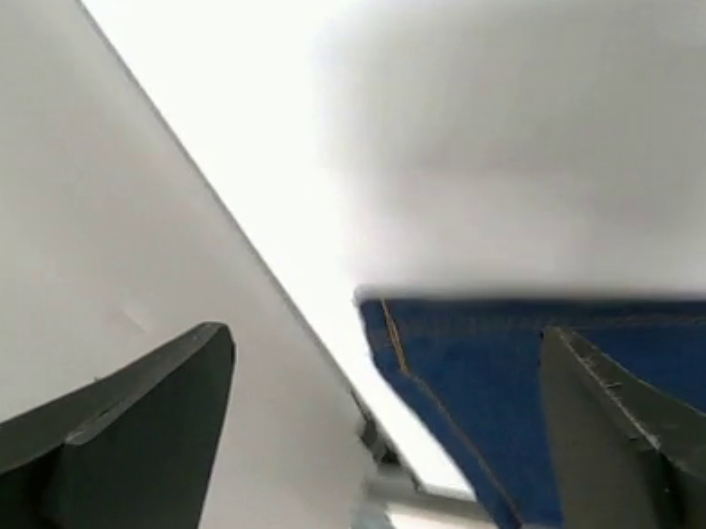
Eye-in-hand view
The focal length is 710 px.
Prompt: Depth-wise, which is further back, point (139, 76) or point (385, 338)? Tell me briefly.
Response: Looks like point (385, 338).

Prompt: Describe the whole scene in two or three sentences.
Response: Two dark gripper fingers reach in from the lower left and lower right over pale, mostly white surfaces. A piece of dark blue denim with orange-yellow stitching lies at the lower right, partly behind the right finger. A thin diagonal edge crosses the left side, with some blurry dark and grey items near the bottom centre.

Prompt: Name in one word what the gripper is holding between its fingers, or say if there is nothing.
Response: Nothing

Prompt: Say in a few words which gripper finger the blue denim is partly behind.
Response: The right finger

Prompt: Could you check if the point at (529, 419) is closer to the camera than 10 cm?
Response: No.

